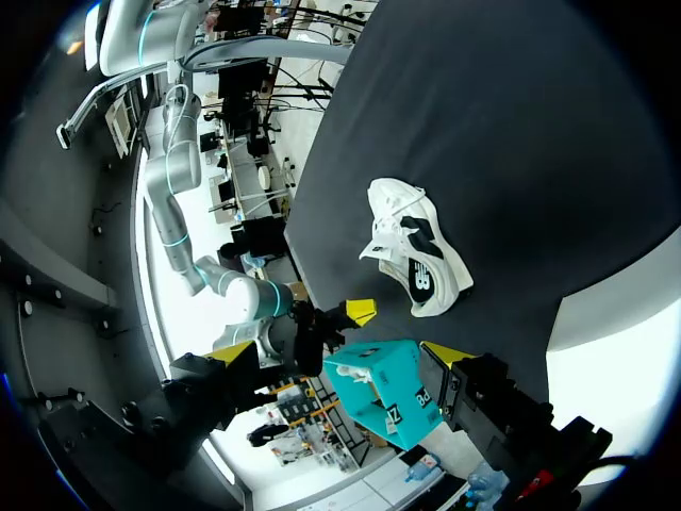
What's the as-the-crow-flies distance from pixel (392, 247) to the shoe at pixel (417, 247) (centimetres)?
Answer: About 4.4 centimeters, straight-line.
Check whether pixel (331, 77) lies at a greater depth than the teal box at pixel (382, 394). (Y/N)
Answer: Y.
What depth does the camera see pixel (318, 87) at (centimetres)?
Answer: It's roughly 122.7 centimeters from the lens.
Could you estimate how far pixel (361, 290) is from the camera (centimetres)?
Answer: Estimated at 70.5 centimeters.
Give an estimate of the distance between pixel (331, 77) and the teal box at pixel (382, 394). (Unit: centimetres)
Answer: Around 220.6 centimeters, point to point.
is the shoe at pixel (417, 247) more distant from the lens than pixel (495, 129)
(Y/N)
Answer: Y.
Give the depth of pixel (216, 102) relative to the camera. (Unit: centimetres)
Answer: The depth is 297.0 centimeters.
